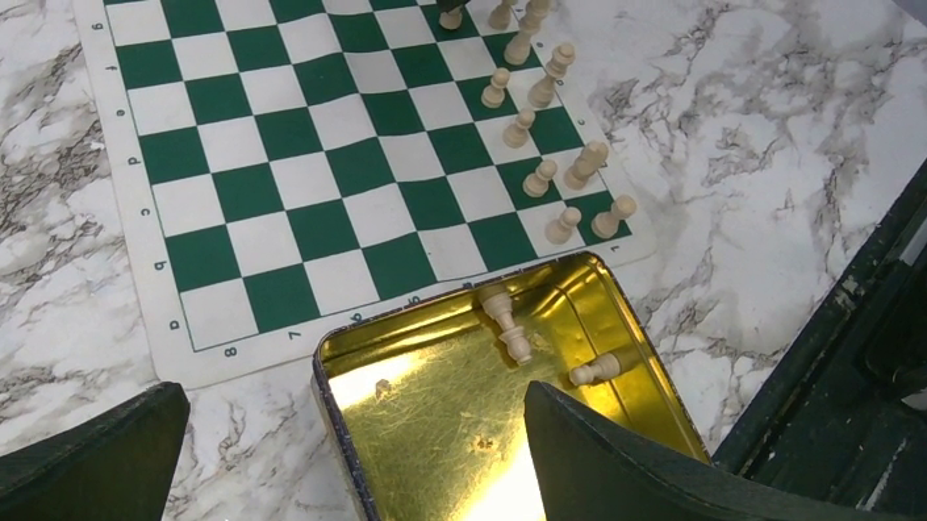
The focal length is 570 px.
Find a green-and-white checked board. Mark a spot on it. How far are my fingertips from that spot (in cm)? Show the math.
Where the fingertips would meet: pixel (353, 394), depth ≈ 14.9 cm
Green-and-white checked board: pixel (320, 174), depth ≈ 36.7 cm
Forward = object depth - fingertip depth = 36.7 - 14.9 = 21.8 cm
Right of the fingertips ≈ -3.2 cm
Down from the fingertips ≈ -11.4 cm
Straight-line distance = sqrt(forward^2 + right^2 + down^2) = sqrt(21.8^2 + (-3.2)^2 + (-11.4)^2) = 24.8 cm
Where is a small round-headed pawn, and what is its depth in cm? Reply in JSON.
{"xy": [537, 183], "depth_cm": 38.1}
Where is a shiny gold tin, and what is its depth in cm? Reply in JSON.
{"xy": [420, 382], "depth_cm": 32.7}
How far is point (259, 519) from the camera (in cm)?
29.3
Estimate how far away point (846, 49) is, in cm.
49.5
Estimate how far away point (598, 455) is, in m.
0.100
